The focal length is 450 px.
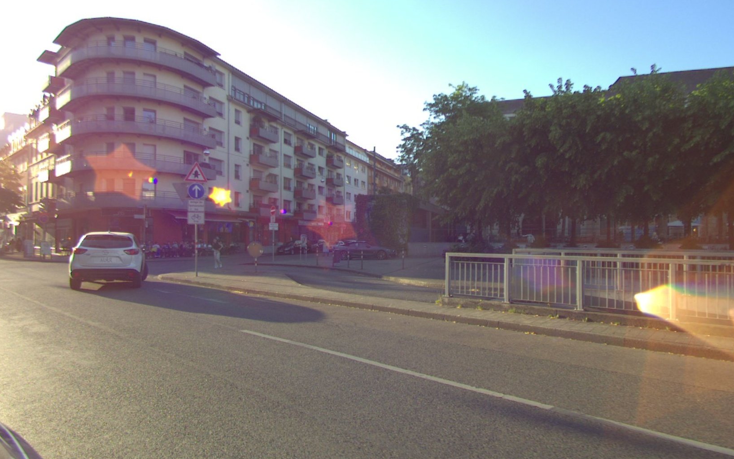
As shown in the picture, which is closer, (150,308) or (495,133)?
(150,308)

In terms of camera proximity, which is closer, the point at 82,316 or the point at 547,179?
the point at 82,316

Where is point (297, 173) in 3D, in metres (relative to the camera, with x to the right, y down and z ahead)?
(-8.98, -6.96, 57.99)

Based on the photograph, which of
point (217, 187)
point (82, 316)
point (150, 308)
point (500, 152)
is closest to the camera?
point (82, 316)

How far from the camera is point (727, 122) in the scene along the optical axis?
14.7 meters

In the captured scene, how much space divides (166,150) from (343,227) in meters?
36.9

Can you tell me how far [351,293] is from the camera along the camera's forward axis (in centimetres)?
1264

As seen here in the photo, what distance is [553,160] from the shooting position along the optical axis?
17.8 m

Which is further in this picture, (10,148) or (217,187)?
(10,148)

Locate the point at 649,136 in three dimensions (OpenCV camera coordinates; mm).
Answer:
(10329, -3294, 16094)

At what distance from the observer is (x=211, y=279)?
16.2 m

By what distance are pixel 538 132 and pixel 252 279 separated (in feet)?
41.8

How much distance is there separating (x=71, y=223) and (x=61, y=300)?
35.8 m

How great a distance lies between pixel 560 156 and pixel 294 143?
44951 mm

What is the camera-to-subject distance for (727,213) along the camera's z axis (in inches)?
700

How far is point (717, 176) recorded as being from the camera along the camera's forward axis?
17.6 meters

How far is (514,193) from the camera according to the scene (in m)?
18.9

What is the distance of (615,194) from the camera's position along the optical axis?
1785 cm

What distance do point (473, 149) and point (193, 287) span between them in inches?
477

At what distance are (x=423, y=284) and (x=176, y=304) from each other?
7625mm

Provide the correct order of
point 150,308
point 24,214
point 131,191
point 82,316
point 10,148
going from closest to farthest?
1. point 82,316
2. point 150,308
3. point 131,191
4. point 24,214
5. point 10,148

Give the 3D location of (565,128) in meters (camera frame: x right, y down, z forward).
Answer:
(8.70, -4.29, 19.40)

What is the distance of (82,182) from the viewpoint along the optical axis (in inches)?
1511
